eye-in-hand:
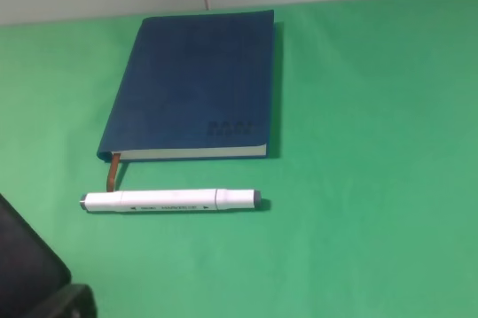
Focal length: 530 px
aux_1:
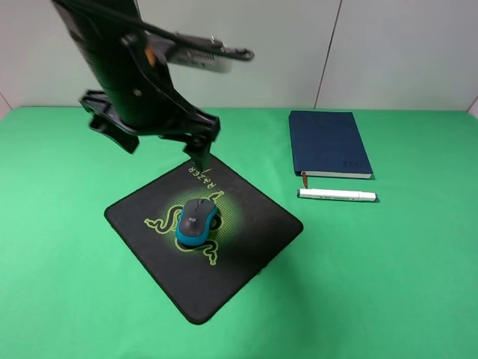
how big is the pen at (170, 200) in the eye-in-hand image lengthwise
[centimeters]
About 15.2 cm.
